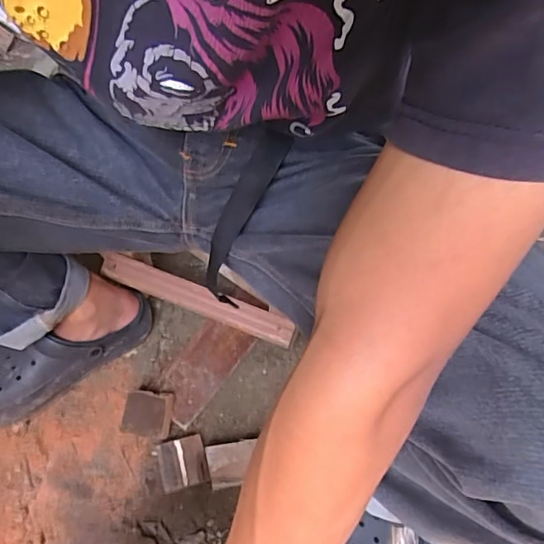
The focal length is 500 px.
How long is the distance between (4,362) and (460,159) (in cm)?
66.4

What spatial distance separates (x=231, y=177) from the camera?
1.440ft

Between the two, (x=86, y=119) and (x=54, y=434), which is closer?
(x=86, y=119)

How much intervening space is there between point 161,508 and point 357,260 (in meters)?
0.557

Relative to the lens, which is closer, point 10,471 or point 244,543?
point 244,543

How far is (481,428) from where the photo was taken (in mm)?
251

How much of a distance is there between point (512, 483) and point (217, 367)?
541mm

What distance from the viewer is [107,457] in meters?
0.668

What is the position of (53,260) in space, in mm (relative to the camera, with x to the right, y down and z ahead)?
(-269, -14, 610)

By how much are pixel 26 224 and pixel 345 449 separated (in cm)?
39.2

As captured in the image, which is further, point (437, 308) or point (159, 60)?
point (159, 60)

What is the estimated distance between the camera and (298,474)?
235mm

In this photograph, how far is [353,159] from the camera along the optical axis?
43.0cm

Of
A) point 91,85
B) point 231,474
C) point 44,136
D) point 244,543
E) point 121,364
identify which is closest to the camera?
point 244,543

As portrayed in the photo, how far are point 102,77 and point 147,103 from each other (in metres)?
0.030

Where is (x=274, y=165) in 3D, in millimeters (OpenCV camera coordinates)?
(2, -92, 428)

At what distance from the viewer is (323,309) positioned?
0.234 meters

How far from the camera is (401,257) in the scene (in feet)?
0.676

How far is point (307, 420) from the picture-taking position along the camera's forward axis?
0.226 meters

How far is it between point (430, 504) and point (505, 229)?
0.273 metres

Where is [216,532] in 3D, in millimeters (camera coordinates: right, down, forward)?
(-72, 336, 641)

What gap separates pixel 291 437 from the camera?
23.3 cm

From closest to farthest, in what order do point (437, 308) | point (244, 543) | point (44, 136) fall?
point (437, 308), point (244, 543), point (44, 136)
